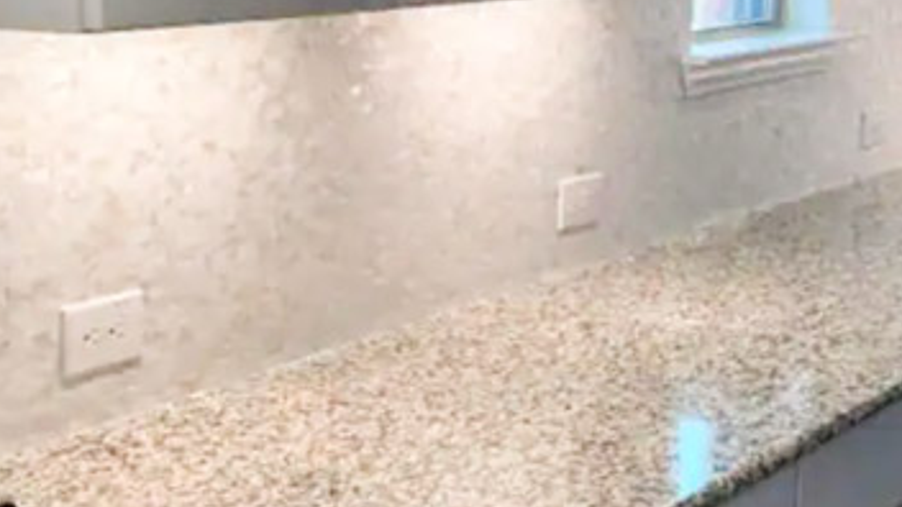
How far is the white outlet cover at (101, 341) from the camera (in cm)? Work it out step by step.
Opposite edges: (141, 289), (61, 381)
Physical size ≈ 14.2 cm
Size in the image = √((141 − 61)² + (381 − 289)²) = 122 px
Focal length ≈ 1740 px
Distance from the camera = focal length × physical size ÷ size in the image = 1740 × 14.2 ÷ 122 = 202.5 cm
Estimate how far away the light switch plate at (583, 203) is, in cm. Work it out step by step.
Opposite edges: (578, 171), (578, 232)
Physical size ≈ 9.9 cm
Size in the image = 232 − 171 = 61 px
Distance from the camera = focal length × physical size ÷ size in the image = 1740 × 9.9 ÷ 61 = 282.4 cm
